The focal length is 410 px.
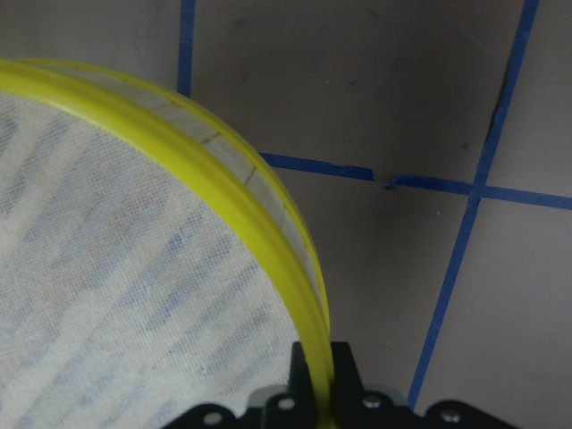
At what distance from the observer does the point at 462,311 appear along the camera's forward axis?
36.6cm

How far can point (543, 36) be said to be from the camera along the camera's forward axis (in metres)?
0.292

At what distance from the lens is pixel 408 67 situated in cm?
30.1

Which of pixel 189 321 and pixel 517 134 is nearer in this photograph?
pixel 189 321

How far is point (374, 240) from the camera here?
34.6 centimetres

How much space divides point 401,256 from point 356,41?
0.577 ft

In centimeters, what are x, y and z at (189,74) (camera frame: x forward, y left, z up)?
(30.6, 7.6, 10.2)

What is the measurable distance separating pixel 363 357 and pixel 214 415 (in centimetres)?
30.6

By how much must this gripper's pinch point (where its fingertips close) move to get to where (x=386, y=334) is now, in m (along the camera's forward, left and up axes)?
(0.217, -0.076, -0.052)

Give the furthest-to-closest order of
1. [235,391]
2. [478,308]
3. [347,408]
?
[478,308]
[235,391]
[347,408]

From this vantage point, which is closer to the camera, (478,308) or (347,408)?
(347,408)

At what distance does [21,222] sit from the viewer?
0.489ft

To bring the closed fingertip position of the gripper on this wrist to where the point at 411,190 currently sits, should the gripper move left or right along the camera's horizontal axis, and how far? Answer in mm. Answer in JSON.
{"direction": "right", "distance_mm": 85}

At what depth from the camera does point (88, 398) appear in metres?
0.181

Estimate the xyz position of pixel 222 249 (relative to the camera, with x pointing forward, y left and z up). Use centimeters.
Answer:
(14.9, 2.5, -1.4)

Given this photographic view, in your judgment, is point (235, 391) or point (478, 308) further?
point (478, 308)

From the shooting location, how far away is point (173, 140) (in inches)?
4.12

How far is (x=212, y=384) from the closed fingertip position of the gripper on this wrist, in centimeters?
4.6

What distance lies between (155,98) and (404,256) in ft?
0.894

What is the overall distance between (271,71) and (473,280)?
242 mm

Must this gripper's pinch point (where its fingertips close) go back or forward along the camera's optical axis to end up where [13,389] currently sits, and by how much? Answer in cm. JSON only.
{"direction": "forward", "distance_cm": 2.0}

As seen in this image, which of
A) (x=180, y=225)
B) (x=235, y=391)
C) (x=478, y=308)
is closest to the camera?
(x=180, y=225)

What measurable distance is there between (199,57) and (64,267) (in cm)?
19.9

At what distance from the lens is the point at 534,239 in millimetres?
342

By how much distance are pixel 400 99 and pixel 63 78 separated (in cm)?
25.3

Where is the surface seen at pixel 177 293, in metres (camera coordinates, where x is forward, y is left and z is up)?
(0.157, 0.043, -0.031)

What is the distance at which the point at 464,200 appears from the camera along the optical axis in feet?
1.093
